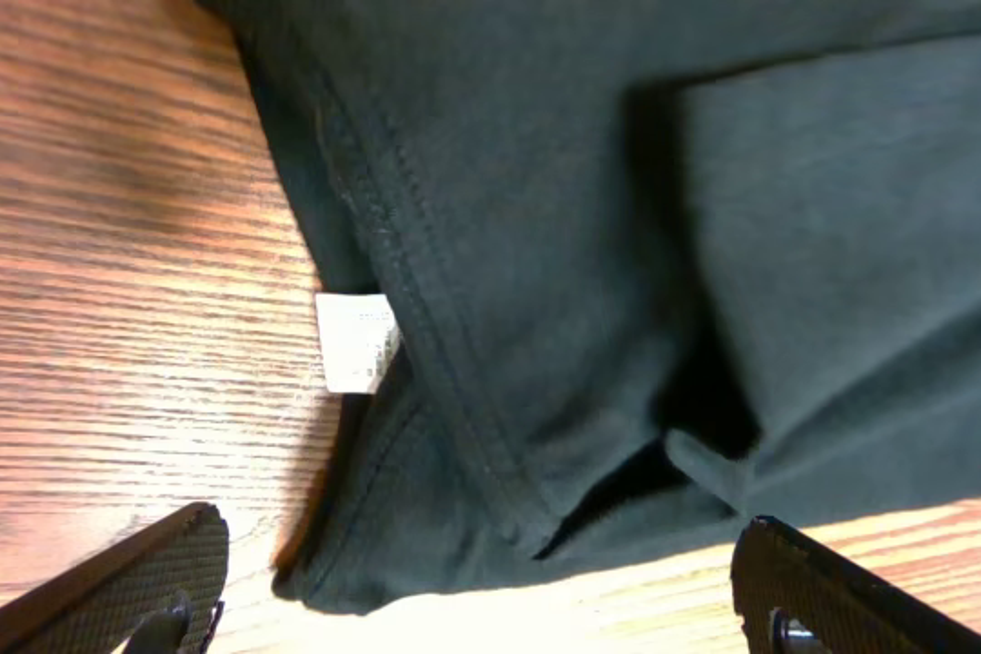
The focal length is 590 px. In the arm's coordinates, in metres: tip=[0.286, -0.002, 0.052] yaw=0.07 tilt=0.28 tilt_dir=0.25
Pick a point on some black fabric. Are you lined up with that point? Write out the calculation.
Black fabric: at (694, 206)
Going straight down, the gripper lands at: (417, 369)
Gap right in the picture ≈ 0.071 m
Gap up in the picture ≈ 0.039 m
Picture right, in the arm's axes = (cos(yaw), sin(yaw)) = (cos(0.07), sin(0.07)) = (0.998, 0.070)
Picture up, in the arm's axes = (-sin(yaw), cos(yaw)) = (-0.070, 0.998)
Move = gap right × picture right + gap up × picture up = 0.071 × (0.998, 0.070) + 0.039 × (-0.070, 0.998) = (0.068, 0.044) m
Goal = tip + move = (0.286, -0.002) + (0.068, 0.044) = (0.354, 0.042) m
Length of the move = √(0.068² + 0.044²) = 0.081 m
Lined up (within 0.02 m)? 0.081 ≥ 0.02, so no
